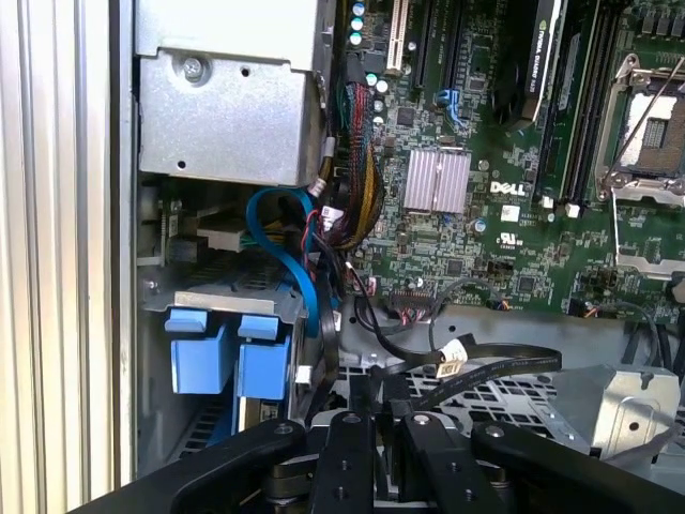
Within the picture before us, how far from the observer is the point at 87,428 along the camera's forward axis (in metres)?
0.179

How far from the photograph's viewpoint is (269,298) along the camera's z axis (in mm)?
191

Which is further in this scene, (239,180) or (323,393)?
(323,393)

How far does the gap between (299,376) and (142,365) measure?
0.088m

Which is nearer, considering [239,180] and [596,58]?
[239,180]

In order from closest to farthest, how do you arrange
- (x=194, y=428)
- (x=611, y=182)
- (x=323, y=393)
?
(x=323, y=393) < (x=194, y=428) < (x=611, y=182)

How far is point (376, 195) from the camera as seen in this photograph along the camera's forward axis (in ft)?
0.780

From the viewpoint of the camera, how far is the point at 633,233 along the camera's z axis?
1.040 feet

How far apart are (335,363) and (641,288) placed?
260 mm

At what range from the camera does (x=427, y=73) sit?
0.290 metres

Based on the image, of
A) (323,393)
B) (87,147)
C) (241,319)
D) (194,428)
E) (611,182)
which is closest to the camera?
(87,147)

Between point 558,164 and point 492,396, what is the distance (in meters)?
0.173

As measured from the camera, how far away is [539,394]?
0.326 meters

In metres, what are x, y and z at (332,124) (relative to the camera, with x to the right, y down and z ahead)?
(-0.008, -0.095, 0.293)

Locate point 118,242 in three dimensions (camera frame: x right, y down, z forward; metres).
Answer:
(-0.089, -0.008, 0.166)

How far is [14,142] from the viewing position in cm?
15.3

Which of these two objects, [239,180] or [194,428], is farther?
[194,428]

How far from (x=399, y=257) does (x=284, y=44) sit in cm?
19.2

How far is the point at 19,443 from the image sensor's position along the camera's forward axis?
0.176m

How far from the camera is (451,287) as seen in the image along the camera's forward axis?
0.313m

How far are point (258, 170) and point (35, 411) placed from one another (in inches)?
5.41

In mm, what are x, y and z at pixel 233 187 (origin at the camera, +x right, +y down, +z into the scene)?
(-66, -44, 254)

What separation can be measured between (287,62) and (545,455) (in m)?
0.149
